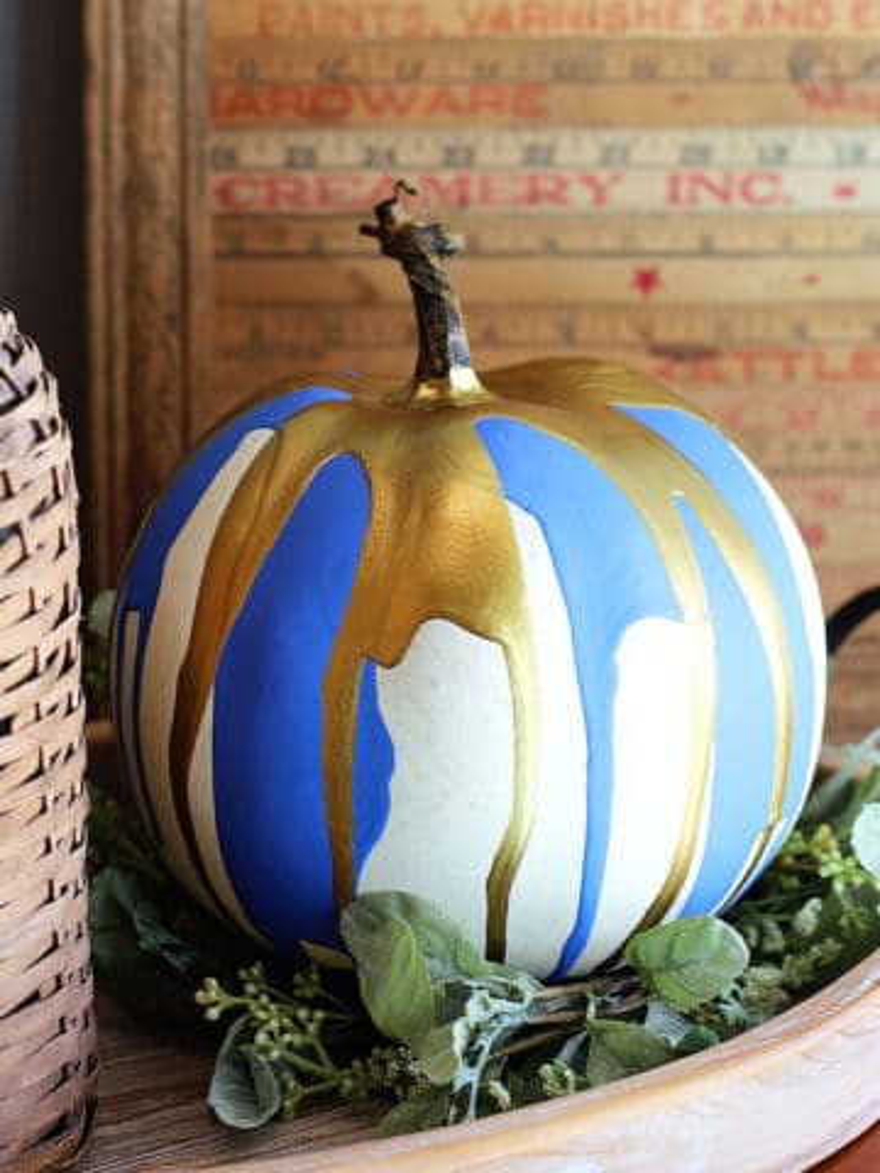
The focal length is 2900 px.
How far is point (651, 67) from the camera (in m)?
0.98
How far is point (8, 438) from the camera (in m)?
0.67
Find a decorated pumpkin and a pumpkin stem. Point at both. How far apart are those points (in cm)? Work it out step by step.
Decorated pumpkin: at (468, 648), depth ~ 73.9 cm
Pumpkin stem: at (429, 301), depth ~ 80.1 cm
Gap across the image ~ 9.5 cm
Depth gap = 80.1 - 73.9 = 6.2 cm
Straight-line distance = sqrt(gap across the image**2 + depth gap**2) = sqrt(9.5**2 + 6.2**2) = 11.3 cm
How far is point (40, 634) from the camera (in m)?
0.68
